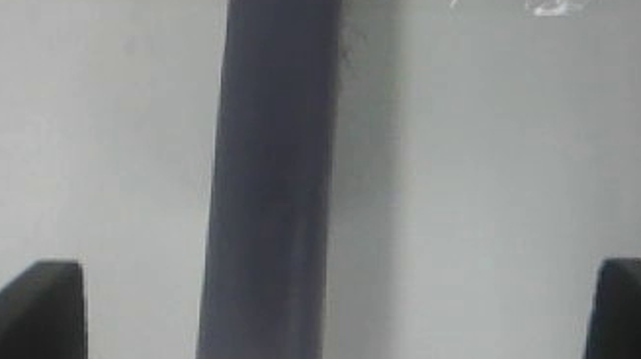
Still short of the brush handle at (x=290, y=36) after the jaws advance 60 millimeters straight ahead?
Yes.
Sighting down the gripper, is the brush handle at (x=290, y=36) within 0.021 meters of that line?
Yes.
